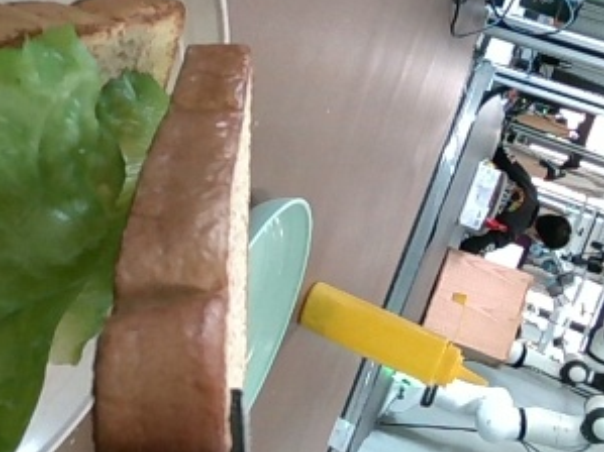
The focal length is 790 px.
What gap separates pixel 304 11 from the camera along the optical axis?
43.9 cm

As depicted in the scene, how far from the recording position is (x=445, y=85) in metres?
1.166

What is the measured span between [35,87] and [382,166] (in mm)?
749

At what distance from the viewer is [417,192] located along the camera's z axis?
132.2 centimetres

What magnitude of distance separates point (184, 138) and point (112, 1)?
94mm

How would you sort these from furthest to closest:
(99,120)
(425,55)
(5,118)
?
(425,55), (99,120), (5,118)

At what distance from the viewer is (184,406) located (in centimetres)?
11.5

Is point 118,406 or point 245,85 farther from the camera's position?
point 245,85

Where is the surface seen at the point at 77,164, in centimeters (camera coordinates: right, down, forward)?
(-5.1, -1.4, 17.5)

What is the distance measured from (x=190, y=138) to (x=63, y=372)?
0.164m

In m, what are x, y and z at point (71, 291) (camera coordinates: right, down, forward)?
(-0.053, 0.015, 0.180)

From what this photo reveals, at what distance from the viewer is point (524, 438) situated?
267.0 centimetres

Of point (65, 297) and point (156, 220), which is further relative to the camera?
point (65, 297)

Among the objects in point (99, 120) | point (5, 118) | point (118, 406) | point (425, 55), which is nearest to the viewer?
point (118, 406)

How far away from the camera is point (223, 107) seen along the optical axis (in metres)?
0.166

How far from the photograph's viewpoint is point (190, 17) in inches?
10.57

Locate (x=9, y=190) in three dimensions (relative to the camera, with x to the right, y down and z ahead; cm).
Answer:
(-6.3, -0.8, 16.4)

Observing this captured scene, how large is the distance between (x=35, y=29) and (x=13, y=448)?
0.093 meters

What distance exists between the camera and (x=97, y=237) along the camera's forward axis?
0.182 metres

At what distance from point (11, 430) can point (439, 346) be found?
0.589 m

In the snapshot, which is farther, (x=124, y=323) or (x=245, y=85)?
(x=245, y=85)

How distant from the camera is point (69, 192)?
17.5cm

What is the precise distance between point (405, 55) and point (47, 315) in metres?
0.644
